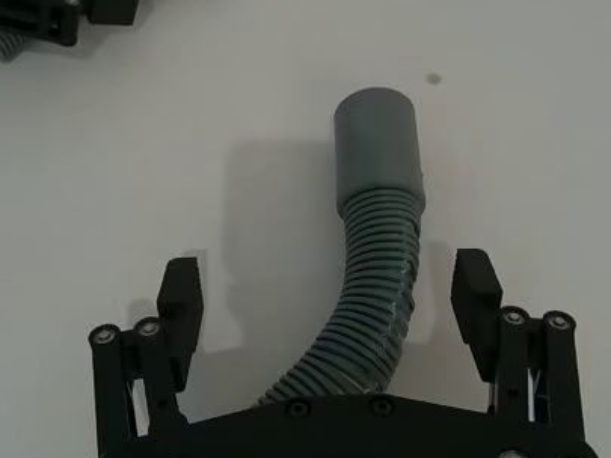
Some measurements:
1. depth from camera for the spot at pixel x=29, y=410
17.3 cm
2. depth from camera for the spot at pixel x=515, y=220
20.9 cm
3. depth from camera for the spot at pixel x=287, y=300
19.7 cm
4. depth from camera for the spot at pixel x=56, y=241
19.8 cm
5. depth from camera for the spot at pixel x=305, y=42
24.7 cm
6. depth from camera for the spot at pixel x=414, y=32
25.0 cm
